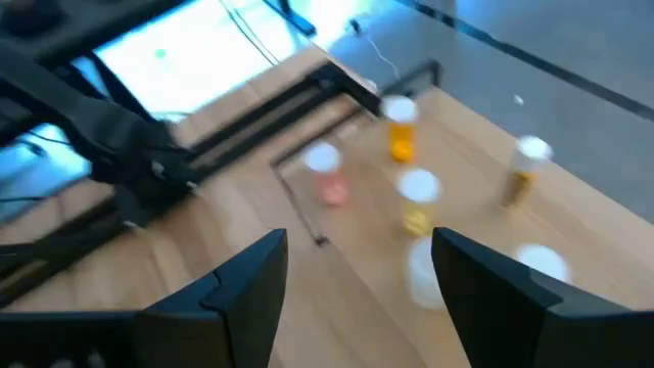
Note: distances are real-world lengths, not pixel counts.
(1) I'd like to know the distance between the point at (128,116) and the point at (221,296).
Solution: 18.6in
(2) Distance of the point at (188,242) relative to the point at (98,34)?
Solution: 19.0in
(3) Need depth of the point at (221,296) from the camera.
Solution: 2.5in
